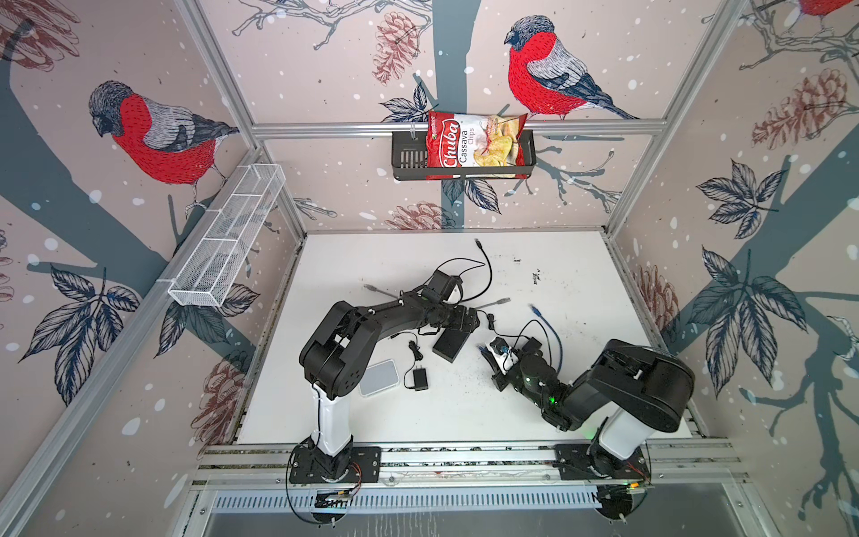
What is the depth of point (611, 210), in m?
1.235
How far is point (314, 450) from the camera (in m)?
0.647
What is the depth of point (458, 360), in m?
0.915
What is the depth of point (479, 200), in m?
1.210
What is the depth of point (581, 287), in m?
1.081
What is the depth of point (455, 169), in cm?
91.9
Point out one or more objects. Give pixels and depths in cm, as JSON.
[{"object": "black power adapter with cord", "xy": [420, 377], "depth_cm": 85.8}, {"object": "white wire mesh shelf", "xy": [214, 260], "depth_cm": 74.5}]
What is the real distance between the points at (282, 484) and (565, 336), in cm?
80.8
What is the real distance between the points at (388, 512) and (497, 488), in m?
0.241
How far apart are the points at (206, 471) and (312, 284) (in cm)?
54.0
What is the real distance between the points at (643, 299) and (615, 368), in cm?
68.0
